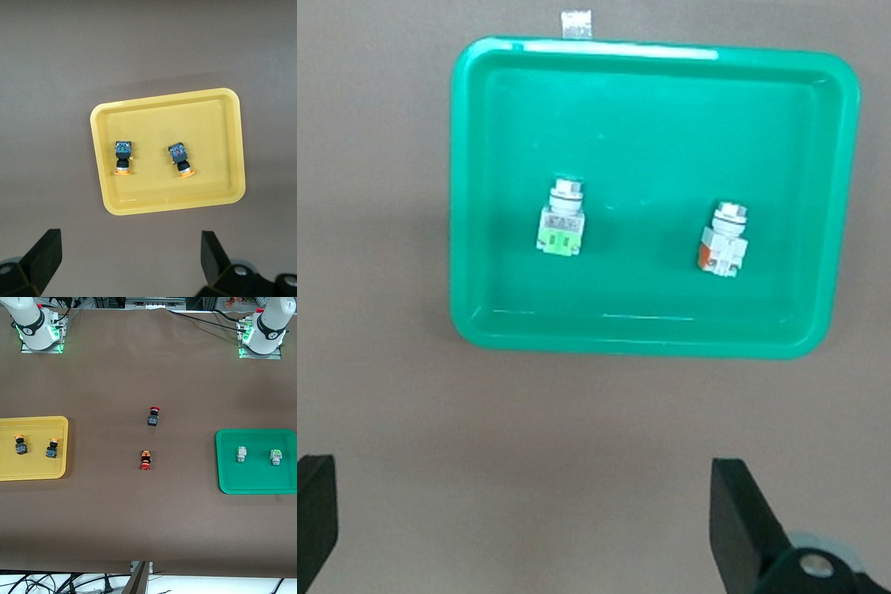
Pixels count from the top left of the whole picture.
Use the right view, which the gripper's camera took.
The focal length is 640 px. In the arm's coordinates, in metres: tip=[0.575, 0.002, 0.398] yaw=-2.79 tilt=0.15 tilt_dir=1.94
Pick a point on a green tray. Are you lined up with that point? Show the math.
Green tray: pixel (653, 307)
Spot straight below the gripper: (552, 199)
Error right in the image ~ 0.089 m
Error up in the image ~ -0.105 m
Image right, in the arm's axes = (cos(yaw), sin(yaw)) = (cos(-2.79), sin(-2.79)) = (-0.939, -0.344)
Image up, in the arm's axes = (-sin(yaw), cos(yaw)) = (0.344, -0.939)
Move = error right * image right + error up * image up = 0.089 * (-0.939, -0.344) + (-0.105) * (0.344, -0.939) = (-0.120, 0.068) m
Goal = tip + move = (0.575, 0.002) + (-0.120, 0.068) = (0.455, 0.070) m
Distance to move = sqrt((-0.120)**2 + 0.068**2) = 0.138 m
Lined up (within 0.02 m)? 0.138 >= 0.02, so no
